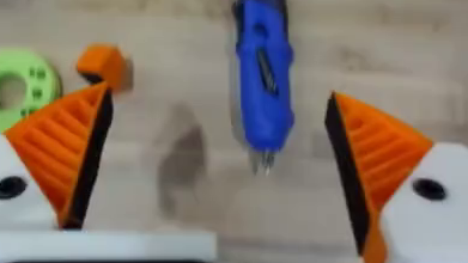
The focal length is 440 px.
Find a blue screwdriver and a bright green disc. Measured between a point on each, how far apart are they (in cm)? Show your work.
Blue screwdriver: at (265, 50), depth ≈ 40.5 cm
Bright green disc: at (6, 63), depth ≈ 41.8 cm
Gap across the image ≈ 24.5 cm
Depth gap = 41.8 - 40.5 = 1.3 cm
Distance = √(gap across the image² + depth gap²) = √(24.5² + 1.3²) = 24.5 cm
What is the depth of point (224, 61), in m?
0.445
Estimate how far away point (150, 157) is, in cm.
41.6
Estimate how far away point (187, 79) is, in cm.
43.9
